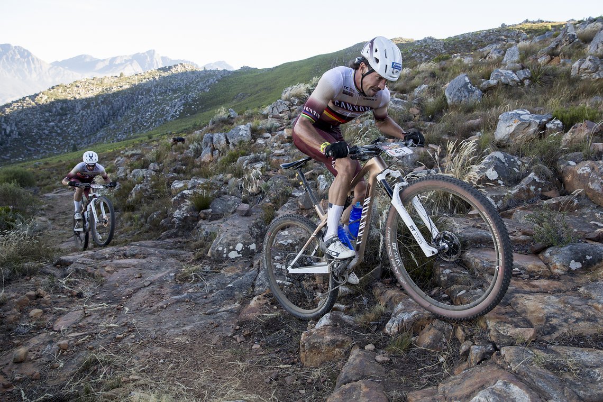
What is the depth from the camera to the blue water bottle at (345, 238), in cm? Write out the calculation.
Opposite edges: (340, 224), (353, 250)
Actual size across the view ≈ 31.0 cm
Size in the image = sqrt((353 - 340)^2 + (250 - 224)^2) = 29 px
Focal length ≈ 350 px
Distance = focal length * actual size / size in the image = 350 * 31.0 / 29 = 374.1 cm
